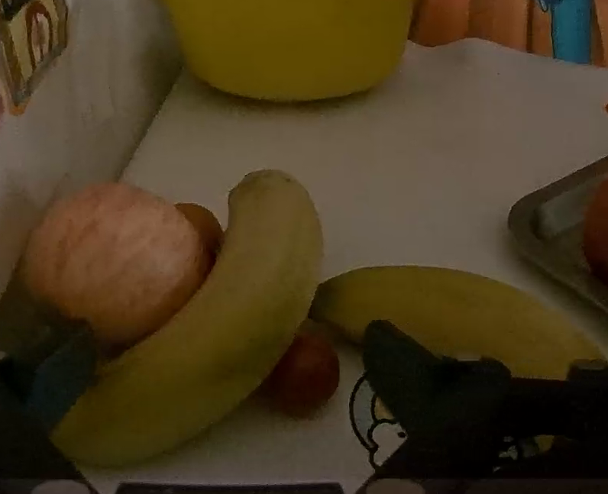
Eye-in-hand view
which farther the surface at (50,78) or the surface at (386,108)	the surface at (386,108)
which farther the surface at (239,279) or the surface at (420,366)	the surface at (239,279)
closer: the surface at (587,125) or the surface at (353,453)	the surface at (353,453)
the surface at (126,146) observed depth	0.335 m
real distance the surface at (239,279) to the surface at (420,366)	0.075 m
